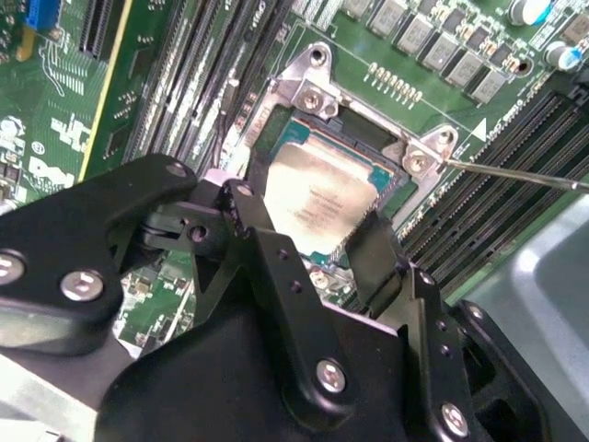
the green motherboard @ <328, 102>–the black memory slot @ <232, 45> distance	3.8 cm
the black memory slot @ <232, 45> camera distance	12.4 cm
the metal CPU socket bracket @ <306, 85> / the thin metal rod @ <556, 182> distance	8.2 cm
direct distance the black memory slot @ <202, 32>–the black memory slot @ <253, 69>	2.1 cm
